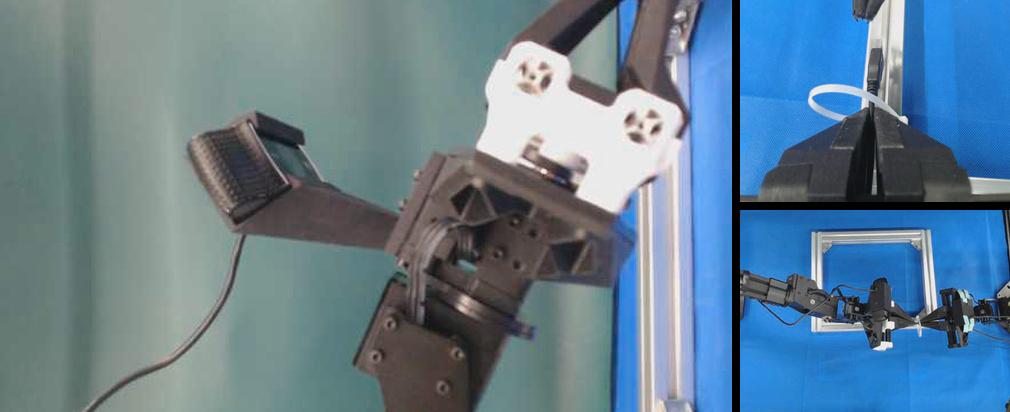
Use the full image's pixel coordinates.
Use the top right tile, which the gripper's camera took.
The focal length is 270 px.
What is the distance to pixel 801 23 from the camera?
0.26m

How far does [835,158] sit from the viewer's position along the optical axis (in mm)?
75

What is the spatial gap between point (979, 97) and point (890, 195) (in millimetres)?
190

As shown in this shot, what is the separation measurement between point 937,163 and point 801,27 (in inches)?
8.84

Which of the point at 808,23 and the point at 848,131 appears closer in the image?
the point at 848,131

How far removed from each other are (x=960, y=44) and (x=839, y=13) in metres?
0.12

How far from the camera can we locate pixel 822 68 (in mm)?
240

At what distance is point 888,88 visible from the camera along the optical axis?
0.685 feet

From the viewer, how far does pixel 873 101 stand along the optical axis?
16.4 cm

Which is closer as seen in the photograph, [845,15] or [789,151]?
[789,151]

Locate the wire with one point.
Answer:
[875,67]

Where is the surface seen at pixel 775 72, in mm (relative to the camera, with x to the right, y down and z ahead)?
(-84, -28, 238)

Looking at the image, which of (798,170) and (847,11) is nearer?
(798,170)

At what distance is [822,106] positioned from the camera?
22.4 centimetres

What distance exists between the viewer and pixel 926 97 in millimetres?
230

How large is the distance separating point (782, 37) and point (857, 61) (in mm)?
75

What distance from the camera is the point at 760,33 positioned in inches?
10.10

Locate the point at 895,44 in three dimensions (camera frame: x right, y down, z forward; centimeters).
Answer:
(1.9, -5.0, 22.6)
